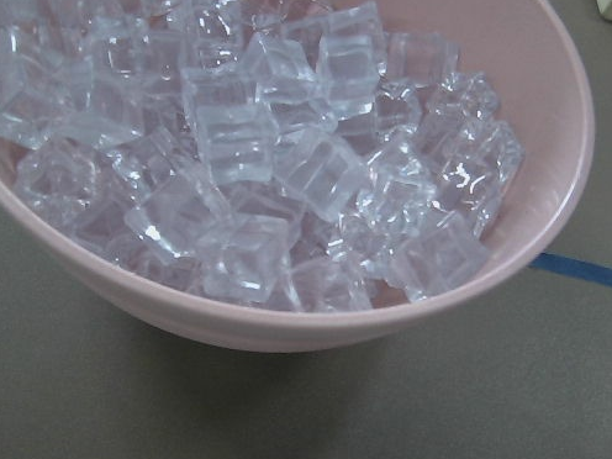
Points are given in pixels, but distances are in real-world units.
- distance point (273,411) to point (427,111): 13.1 cm
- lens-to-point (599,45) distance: 37.7 cm
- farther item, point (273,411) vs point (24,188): point (273,411)
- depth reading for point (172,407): 20.5 cm
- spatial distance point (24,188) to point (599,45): 35.9 cm
